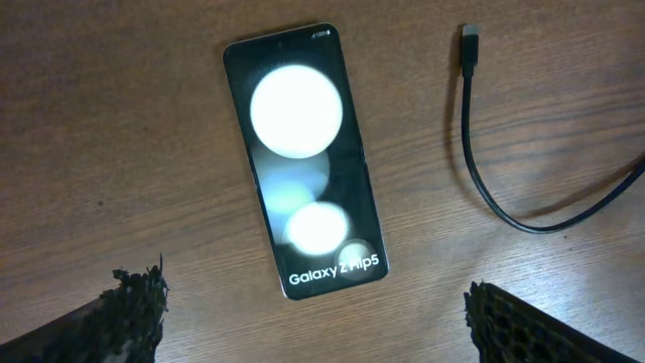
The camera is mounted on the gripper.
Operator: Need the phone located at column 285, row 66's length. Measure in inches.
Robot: 6.4 in.
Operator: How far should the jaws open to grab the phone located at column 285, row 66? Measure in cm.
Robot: 7.0 cm.
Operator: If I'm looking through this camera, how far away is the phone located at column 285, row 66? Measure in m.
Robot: 0.196 m.
